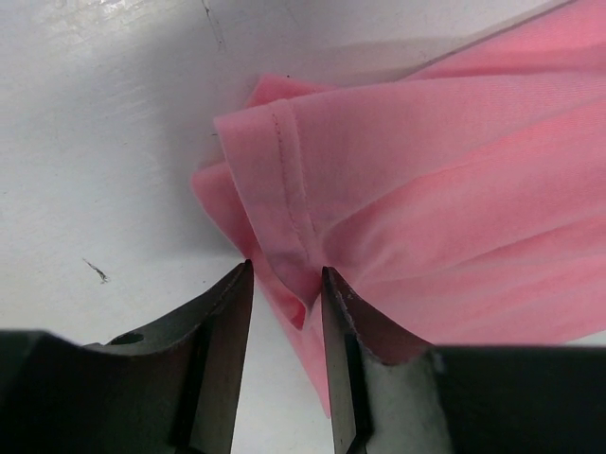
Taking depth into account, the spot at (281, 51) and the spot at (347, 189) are 0.051 meters apart.
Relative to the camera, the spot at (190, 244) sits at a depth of 0.151 meters.
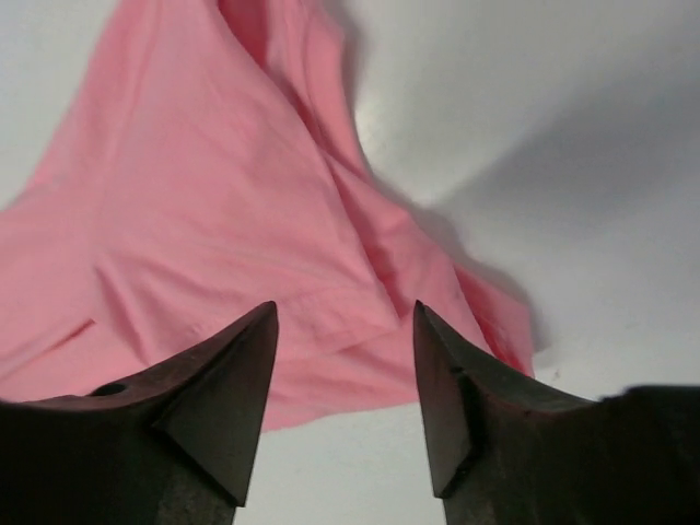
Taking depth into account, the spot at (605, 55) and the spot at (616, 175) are 0.045 meters apart.
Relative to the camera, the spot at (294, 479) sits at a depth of 0.292 meters.
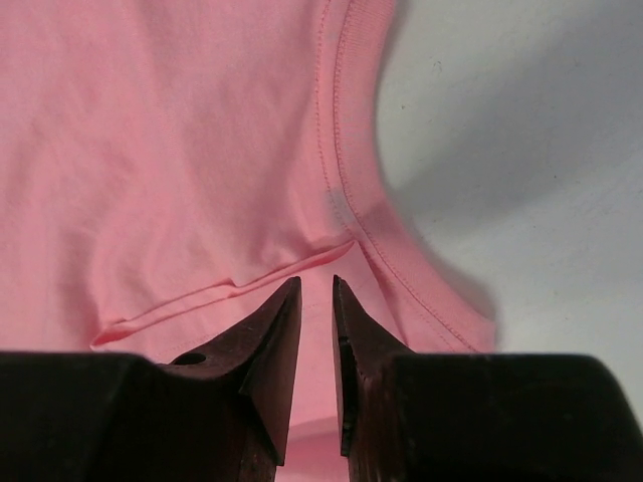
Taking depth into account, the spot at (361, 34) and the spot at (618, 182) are 0.111 meters apart.
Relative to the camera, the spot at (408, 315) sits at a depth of 0.182 meters.
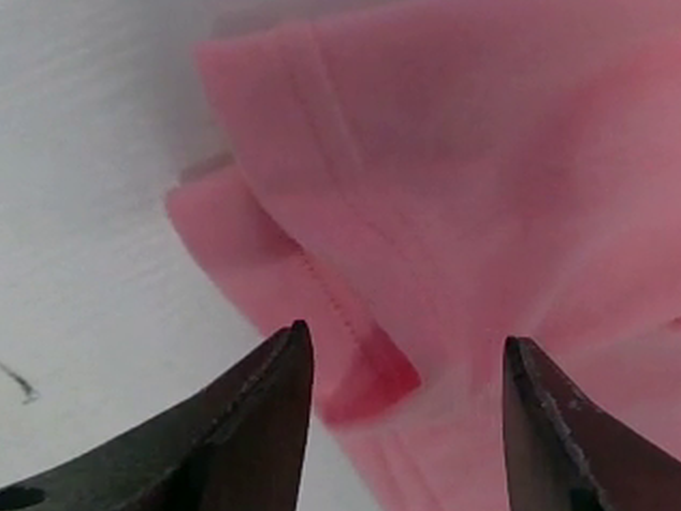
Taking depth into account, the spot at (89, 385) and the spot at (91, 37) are 0.081 meters apart.
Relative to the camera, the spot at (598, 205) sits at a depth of 0.180 meters.
